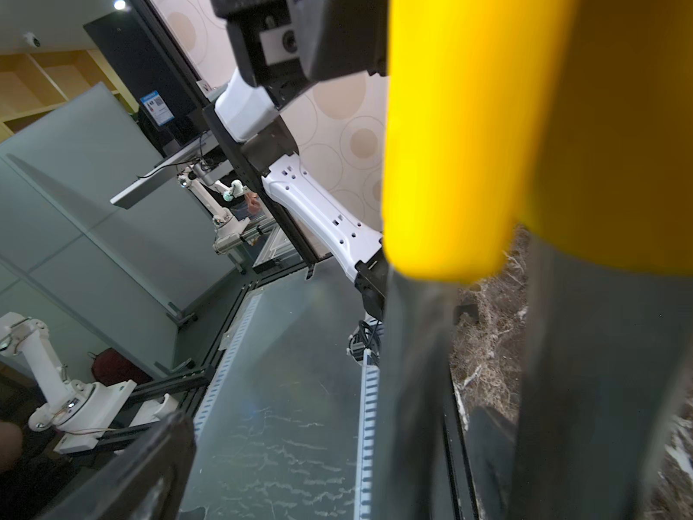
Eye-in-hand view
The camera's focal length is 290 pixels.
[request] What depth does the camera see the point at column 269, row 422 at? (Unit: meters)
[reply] 0.47 meters
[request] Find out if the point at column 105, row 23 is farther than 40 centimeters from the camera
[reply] yes
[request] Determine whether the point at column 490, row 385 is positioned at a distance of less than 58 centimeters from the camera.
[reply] yes
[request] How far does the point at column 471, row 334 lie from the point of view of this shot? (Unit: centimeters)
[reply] 42 centimeters
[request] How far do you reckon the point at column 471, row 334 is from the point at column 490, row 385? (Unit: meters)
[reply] 0.07 meters
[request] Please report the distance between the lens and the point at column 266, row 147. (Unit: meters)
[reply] 0.41 meters
